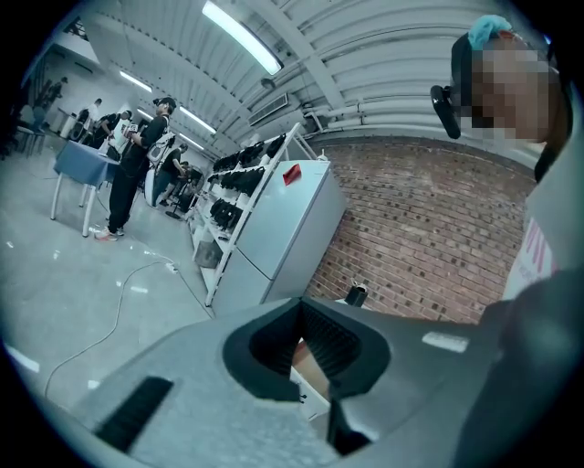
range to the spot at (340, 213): 121.8 centimeters
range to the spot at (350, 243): 119.2 centimeters
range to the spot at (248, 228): 108.3 centimeters
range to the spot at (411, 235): 90.7 centimeters
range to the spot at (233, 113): 252.8 centimeters
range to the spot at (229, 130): 329.8 centimeters
